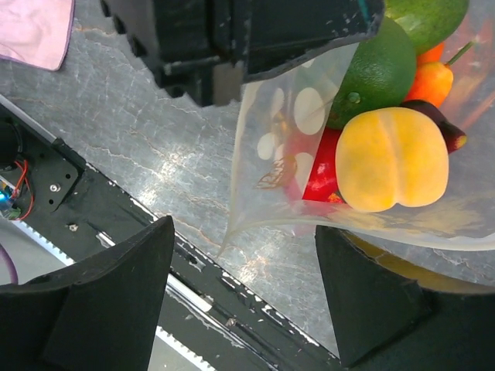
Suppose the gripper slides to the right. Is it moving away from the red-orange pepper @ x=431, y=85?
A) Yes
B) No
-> B
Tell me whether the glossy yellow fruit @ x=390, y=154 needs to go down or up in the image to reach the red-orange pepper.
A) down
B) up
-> B
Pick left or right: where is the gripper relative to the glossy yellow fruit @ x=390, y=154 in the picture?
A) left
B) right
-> A
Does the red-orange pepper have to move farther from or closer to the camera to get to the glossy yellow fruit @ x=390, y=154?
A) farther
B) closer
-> B
